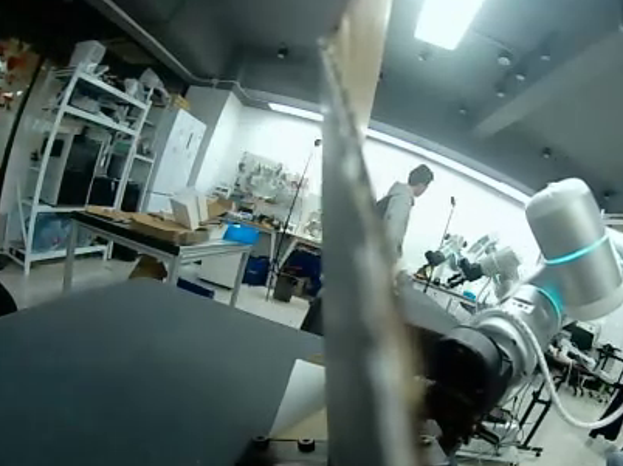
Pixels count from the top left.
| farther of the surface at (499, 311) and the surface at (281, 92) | the surface at (281, 92) |
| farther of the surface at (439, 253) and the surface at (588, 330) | the surface at (588, 330) |
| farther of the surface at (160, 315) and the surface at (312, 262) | the surface at (312, 262) |
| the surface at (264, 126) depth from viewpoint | 4.8 metres |
